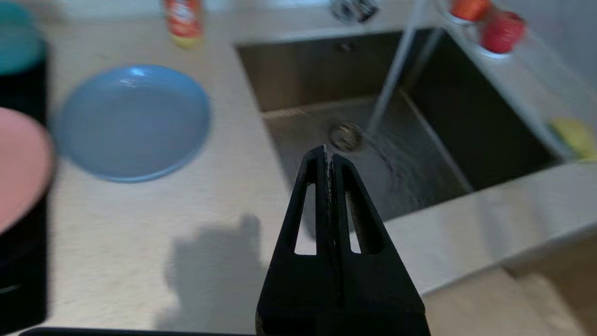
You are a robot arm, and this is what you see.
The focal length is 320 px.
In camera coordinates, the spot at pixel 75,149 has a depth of 402 mm.
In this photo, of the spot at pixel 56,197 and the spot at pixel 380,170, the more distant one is the spot at pixel 380,170.
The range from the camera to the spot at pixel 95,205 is 385 mm.
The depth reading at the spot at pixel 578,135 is 579 mm.
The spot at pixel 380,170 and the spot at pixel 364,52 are 279 mm apart.
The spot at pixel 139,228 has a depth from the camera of 379 mm.
